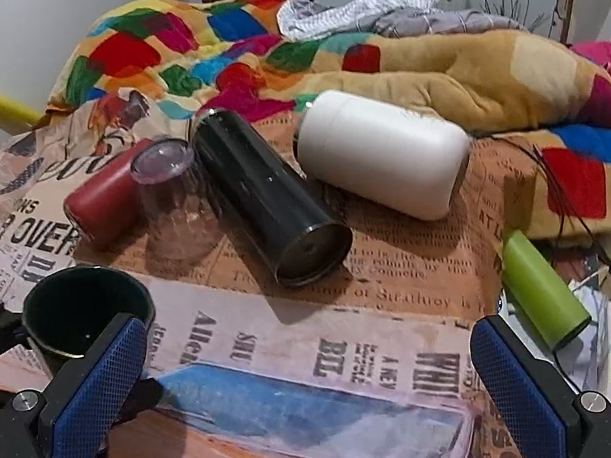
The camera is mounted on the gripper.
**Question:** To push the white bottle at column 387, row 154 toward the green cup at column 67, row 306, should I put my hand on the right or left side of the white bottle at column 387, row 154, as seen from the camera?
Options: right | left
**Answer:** right

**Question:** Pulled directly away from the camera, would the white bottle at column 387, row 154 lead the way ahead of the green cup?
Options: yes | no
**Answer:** yes

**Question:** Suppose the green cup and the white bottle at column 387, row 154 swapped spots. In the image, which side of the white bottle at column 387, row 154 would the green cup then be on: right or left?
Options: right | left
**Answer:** right

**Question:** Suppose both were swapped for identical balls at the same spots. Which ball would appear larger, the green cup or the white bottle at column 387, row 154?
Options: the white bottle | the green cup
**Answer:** the green cup

